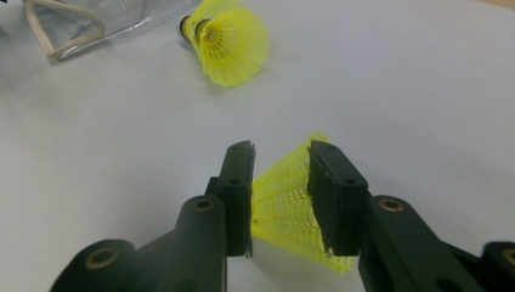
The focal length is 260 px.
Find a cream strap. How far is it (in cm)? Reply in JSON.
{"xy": [52, 51], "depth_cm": 29.4}
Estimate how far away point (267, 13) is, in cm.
31.0
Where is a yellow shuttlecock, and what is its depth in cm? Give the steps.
Pixel: (224, 31)
Edge pixels: (199, 56), (260, 19)
Size in pixels = √((260 − 199)² + (56 − 19)²) = 71 px
True size ≈ 6.2 cm
Distance from the camera = focal length × true size ÷ size in pixels = 260 × 6.2 ÷ 71 = 22.7 cm
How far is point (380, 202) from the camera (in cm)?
7.2
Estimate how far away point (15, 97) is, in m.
0.267
